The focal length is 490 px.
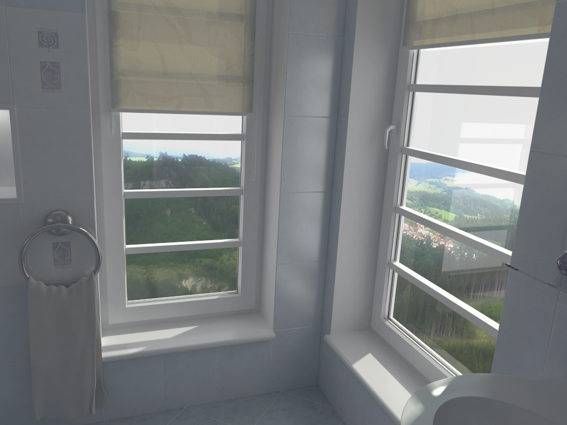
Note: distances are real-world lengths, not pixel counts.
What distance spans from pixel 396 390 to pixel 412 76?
124 cm

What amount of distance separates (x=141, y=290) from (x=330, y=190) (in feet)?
3.22

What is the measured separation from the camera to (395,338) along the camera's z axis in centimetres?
214

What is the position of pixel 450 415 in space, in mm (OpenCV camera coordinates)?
(352, 426, 1031)

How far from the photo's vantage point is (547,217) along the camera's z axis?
1.15 metres

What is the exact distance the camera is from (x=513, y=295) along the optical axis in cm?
126

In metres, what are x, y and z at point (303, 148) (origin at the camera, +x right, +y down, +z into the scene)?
(0.09, -0.28, 2.14)

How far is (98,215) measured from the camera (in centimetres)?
212

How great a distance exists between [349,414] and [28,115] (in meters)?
1.77

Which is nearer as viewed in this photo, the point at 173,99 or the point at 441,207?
the point at 441,207

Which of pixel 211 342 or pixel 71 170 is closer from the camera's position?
pixel 71 170

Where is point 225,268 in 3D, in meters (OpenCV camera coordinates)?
(-0.28, 0.27, 2.38)

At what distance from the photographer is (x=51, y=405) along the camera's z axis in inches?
77.8

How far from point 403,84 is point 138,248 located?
1.35m

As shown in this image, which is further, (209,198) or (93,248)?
(209,198)

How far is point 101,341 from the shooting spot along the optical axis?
205 centimetres

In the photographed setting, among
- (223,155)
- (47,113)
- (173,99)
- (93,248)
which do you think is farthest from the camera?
(223,155)

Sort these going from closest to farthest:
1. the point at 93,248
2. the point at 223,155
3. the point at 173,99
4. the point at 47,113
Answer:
1. the point at 47,113
2. the point at 93,248
3. the point at 173,99
4. the point at 223,155

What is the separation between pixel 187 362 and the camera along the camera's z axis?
2.21 metres

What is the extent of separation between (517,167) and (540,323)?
1.70ft

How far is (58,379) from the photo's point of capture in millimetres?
1958

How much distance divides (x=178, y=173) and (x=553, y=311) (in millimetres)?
1564

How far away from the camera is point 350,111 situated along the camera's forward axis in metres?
2.06
